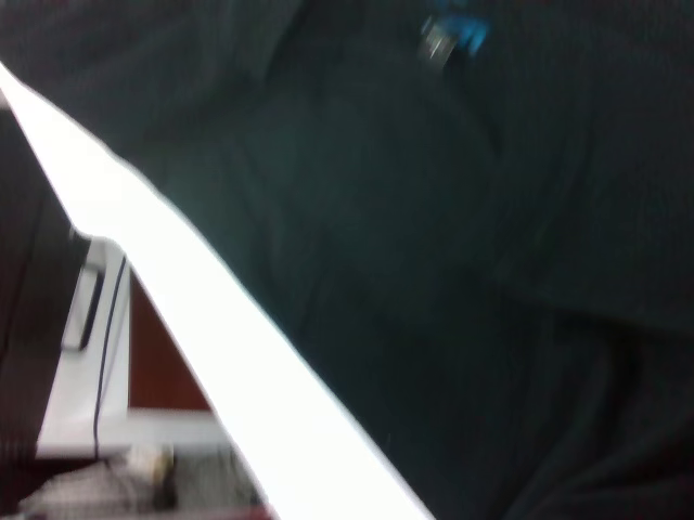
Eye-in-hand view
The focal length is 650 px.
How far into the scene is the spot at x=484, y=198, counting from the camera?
That's 27.0 cm.
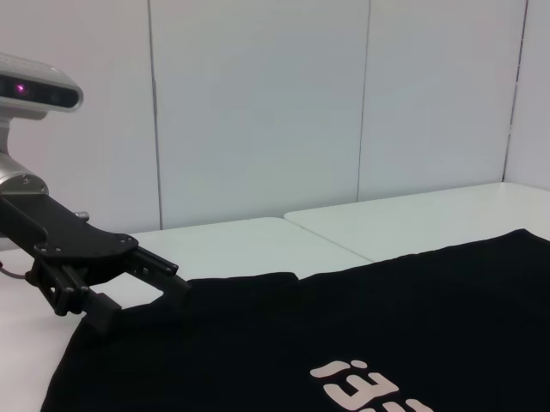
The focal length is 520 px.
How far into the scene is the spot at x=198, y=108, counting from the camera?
That's 80.5 cm.
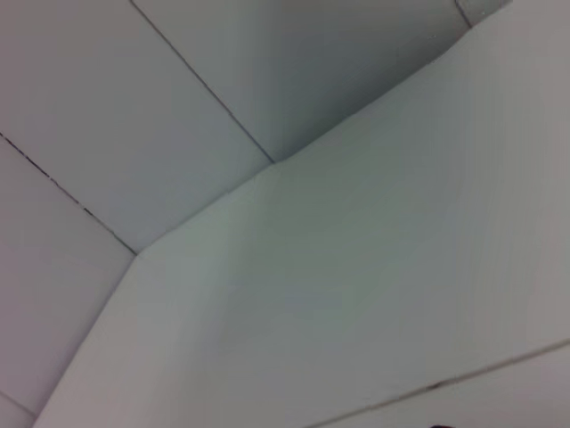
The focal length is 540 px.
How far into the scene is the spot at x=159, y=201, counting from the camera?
That's 109.2 cm.
